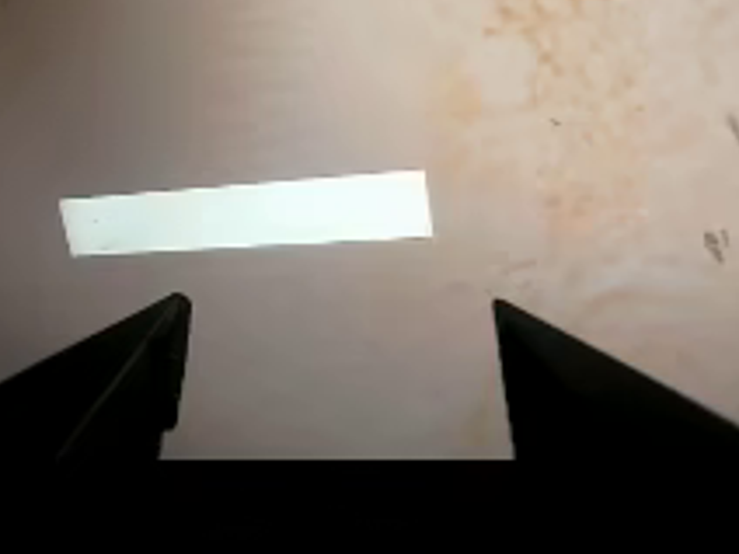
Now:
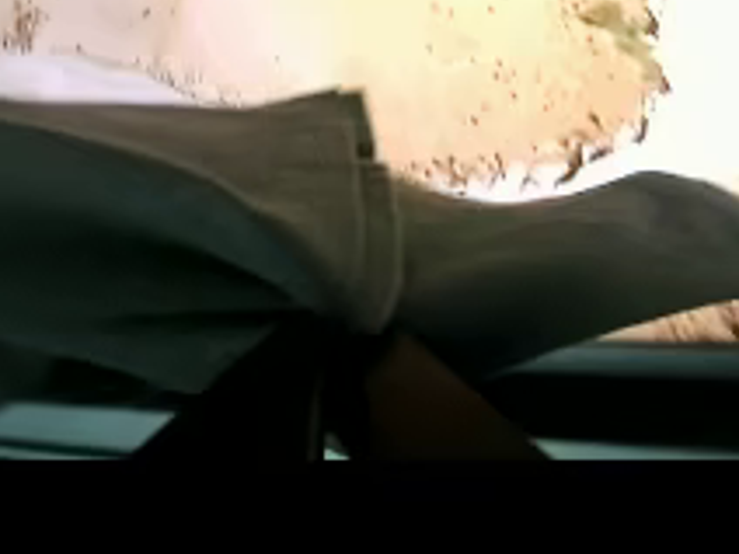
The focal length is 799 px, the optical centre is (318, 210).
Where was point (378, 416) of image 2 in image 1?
on the gripper
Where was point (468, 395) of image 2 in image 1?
on the gripper
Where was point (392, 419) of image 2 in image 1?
on the gripper
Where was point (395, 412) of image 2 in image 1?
on the gripper
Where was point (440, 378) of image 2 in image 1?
on the gripper
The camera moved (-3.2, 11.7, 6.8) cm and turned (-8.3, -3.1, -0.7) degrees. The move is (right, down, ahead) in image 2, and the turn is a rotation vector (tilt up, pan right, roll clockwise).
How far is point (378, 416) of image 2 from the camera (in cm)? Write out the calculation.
In image 1: it moves with the camera, so can't triangulate
Depth ~ 11.6 cm
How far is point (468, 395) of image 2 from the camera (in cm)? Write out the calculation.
In image 1: it moves with the camera, so can't triangulate
Depth ~ 11.7 cm
